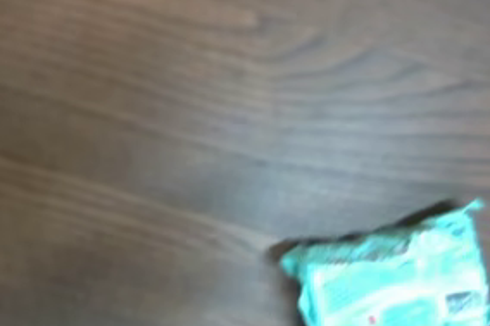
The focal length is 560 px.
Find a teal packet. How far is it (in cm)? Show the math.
Pixel: (395, 283)
Opposite edges: (303, 314), (483, 268)
Size in the image = sqrt((483 - 303)^2 + (314 - 268)^2) = 186 px
Real size: about 11.0 cm
Distance from the camera = focal length * real size / size in the image = 560 * 11.0 / 186 = 33.1 cm
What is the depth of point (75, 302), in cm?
33.7
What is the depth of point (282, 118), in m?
0.333
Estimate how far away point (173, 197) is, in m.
0.334
